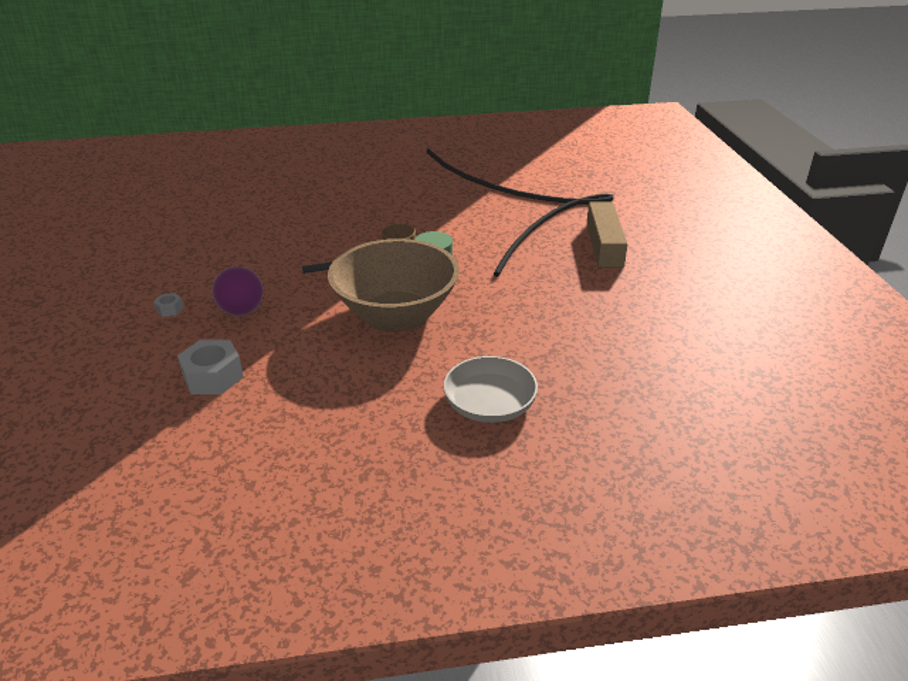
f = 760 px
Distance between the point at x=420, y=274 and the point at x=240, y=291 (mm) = 147 millimetres
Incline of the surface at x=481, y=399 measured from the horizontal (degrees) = 0 deg
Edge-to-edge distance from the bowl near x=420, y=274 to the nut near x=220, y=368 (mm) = 85 millimetres
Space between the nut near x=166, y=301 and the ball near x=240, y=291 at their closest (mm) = 31 millimetres
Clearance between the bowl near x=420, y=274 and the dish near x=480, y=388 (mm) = 54 millimetres
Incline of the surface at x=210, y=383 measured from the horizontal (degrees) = 90 deg
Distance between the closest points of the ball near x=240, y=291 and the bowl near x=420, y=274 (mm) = 59 millimetres
